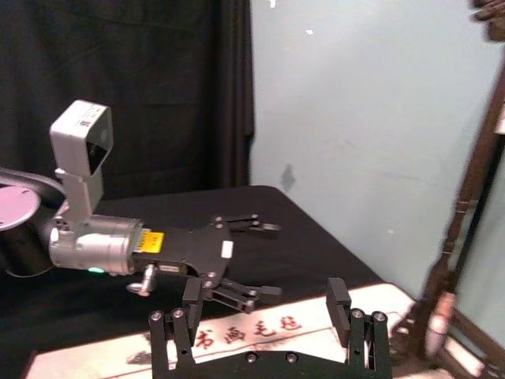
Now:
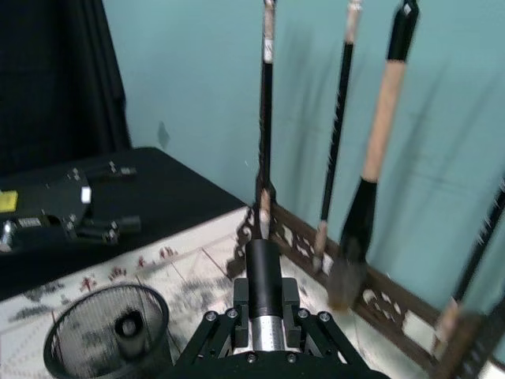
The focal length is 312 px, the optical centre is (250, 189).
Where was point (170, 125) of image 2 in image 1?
[299, 170]
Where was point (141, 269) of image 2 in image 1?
[260, 337]
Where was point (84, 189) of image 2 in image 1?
[226, 242]
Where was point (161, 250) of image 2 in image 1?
[283, 319]
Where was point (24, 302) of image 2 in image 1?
[143, 345]
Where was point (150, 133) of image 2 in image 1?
[273, 173]
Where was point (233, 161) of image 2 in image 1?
[373, 225]
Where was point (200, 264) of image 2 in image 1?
[329, 350]
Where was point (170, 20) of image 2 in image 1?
[323, 65]
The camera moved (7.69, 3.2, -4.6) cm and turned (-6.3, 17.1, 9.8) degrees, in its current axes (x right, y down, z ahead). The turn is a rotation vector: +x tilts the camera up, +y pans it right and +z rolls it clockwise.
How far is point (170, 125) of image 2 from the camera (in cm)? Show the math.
Match in image 1: (299, 170)
Lens distortion: small
With the camera's turn undone = (299, 170) rotated by (6.3, -17.1, -9.8) degrees = (199, 135)
Disparity in x = 199 - 170 = 29 px
Pixels from centre = 199 - 250 = -51 px
Depth = (focal length * move right - pixels from centre * move ahead) / disparity = (312 * 7.69 - (-51) * (-4.6)) / 29 = (2399.28 - 234.6) / 29 = 2164.68 / 29 = 74.6 cm
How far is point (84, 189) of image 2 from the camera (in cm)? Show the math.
Match in image 1: (226, 242)
Lens distortion: small
With the camera's turn undone = (226, 242) rotated by (6.3, -17.1, -9.8) degrees = (136, 221)
Disparity in x = 136 - 84 = 52 px
Pixels from centre = 136 - 250 = -114 px
Depth = (focal length * move right - pixels from centre * move ahead) / disparity = (312 * 7.69 - (-114) * (-4.6)) / 52 = (2399.28 - 524.4) / 52 = 1874.88 / 52 = 36.1 cm
